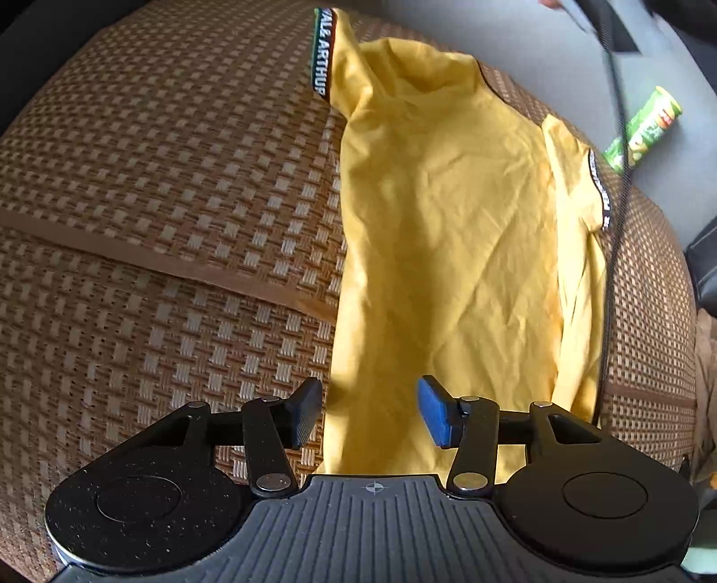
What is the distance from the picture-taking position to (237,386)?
179mm

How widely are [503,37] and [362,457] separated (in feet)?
2.07

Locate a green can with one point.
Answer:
[643, 130]

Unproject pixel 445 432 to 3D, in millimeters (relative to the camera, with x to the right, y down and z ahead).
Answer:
(24, 40, 101)

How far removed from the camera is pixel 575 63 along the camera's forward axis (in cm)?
39.4

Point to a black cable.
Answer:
(625, 148)

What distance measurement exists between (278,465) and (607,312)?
1.198 ft

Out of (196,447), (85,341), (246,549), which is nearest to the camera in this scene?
(246,549)

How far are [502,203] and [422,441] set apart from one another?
0.683 feet

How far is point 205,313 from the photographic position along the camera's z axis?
7.17 inches

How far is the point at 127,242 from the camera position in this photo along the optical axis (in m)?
0.17

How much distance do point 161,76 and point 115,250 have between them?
0.18m

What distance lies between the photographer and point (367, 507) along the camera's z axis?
0.179 ft

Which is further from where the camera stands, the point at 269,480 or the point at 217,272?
the point at 217,272

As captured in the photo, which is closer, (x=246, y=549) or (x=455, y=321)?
(x=246, y=549)

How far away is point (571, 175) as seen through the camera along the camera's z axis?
32.8 cm

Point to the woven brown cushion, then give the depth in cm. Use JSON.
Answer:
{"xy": [157, 179], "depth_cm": 18.6}

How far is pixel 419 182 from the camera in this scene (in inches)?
9.71

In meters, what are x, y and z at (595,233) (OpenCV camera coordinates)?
(0.270, -0.090, 0.327)

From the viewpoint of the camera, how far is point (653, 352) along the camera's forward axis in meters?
0.33
